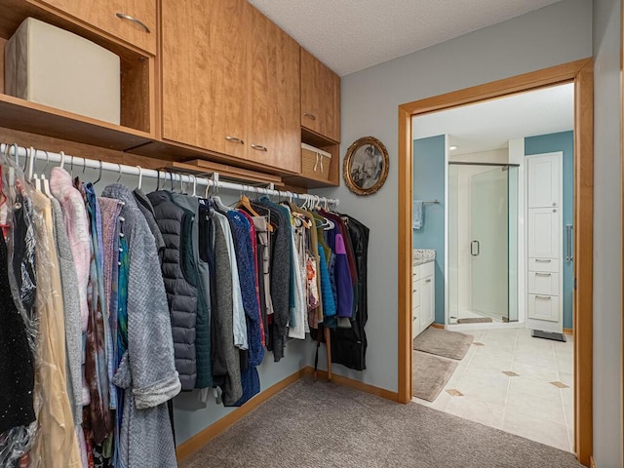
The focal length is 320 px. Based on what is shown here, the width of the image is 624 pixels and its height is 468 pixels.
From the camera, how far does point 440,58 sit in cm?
216

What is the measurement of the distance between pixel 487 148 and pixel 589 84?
3232mm

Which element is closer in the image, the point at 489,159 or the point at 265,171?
the point at 265,171

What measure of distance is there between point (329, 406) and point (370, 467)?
24.4 inches

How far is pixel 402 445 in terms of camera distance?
74.4 inches

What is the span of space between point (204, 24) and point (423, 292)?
3.46 m

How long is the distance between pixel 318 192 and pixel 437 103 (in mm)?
1122

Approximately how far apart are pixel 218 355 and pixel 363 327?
4.32ft

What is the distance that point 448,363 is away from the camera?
3109mm

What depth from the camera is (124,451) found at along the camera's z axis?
1.07 metres

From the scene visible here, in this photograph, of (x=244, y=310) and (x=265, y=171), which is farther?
(x=265, y=171)

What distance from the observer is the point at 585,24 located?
67.5 inches

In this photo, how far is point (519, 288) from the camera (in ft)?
14.0

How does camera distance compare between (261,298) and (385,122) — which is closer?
(261,298)

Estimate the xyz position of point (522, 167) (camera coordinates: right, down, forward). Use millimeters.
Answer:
(2784, -885, 4207)

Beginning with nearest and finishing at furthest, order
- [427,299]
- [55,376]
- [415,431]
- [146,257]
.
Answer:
[55,376] → [146,257] → [415,431] → [427,299]

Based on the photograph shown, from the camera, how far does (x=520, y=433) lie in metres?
2.01

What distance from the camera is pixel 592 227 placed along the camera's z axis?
5.48 feet

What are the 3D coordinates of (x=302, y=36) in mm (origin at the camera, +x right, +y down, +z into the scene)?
(-60, -1284, 2064)

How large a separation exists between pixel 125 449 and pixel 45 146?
1203 millimetres

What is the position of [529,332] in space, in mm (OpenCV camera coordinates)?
(2766, 1256, 4031)

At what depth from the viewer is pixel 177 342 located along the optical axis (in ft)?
4.11

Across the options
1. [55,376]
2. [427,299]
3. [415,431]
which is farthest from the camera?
[427,299]
